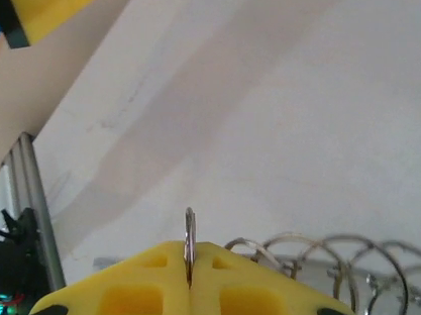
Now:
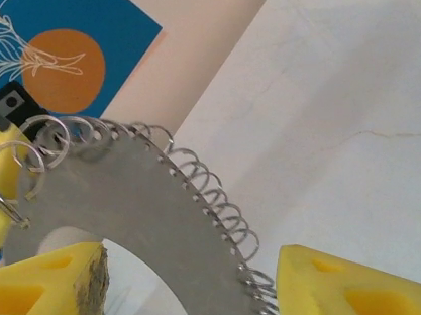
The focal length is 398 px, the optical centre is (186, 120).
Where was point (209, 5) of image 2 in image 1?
out of view
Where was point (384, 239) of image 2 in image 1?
[373, 131]
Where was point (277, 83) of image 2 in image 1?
out of view
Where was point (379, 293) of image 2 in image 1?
on the gripper
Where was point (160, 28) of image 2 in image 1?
out of view
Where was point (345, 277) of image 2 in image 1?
on the gripper
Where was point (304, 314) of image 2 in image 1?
on the gripper
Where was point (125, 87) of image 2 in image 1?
out of view
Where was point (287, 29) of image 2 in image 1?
out of view
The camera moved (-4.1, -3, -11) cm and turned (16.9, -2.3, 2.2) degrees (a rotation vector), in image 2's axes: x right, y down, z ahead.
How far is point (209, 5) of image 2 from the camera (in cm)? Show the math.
In image 1: out of view, so can't triangulate
Depth by eye ≈ 85.5 cm
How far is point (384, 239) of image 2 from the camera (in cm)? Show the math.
In image 1: (373, 131)
Lens distortion: small
Corrected for the turn = (373, 131) rotated by (-16.9, 2.3, -2.2) degrees = (406, 246)
Parallax in x = 406 − 384 = 22 px
Pixels from centre = 406 − 186 = 220 px
Depth = (focal length × move right − pixels from centre × move ahead) / parallax = (398 × (-4.1) − 220 × (-11)) / 22 = (-1631.8 − (-2420)) / 22 = 788.2 / 22 = 35.8 cm
